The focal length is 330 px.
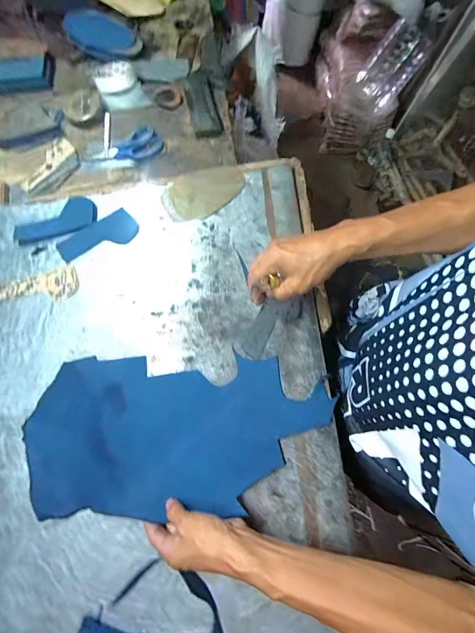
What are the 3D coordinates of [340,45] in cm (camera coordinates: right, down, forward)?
(49.7, -127.8, 157.2)

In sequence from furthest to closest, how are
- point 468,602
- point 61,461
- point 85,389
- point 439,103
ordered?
point 439,103, point 85,389, point 61,461, point 468,602

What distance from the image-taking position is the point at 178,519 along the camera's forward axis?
0.371 meters

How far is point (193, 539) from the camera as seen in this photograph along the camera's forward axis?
0.351 metres

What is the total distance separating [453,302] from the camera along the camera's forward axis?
27.1 centimetres

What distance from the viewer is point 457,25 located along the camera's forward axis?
4.154 ft

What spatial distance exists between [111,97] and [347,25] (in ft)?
4.580

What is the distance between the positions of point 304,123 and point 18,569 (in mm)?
1950

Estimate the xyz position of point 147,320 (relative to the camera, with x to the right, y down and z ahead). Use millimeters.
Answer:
(-139, 8, 527)

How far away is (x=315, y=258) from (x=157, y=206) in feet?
1.090

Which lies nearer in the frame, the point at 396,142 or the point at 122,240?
the point at 122,240

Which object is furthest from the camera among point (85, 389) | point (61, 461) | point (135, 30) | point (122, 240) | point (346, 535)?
point (135, 30)

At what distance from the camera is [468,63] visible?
132.1 centimetres

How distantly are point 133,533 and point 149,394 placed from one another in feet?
0.598

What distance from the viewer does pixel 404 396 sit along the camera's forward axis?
11.64 inches

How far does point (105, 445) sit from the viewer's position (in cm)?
45.5

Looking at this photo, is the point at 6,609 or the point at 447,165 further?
the point at 447,165

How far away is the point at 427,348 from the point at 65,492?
0.463 m

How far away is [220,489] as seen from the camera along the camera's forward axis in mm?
425

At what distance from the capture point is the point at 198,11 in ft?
2.663

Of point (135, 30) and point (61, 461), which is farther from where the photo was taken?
point (135, 30)

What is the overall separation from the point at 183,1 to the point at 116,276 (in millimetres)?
743

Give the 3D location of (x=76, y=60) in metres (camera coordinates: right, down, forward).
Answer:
(-0.357, -0.573, 0.795)
